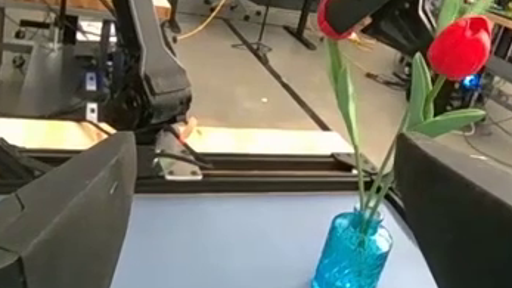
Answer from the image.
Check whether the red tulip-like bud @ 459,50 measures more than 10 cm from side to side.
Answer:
no
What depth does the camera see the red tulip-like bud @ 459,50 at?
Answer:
31.8 cm
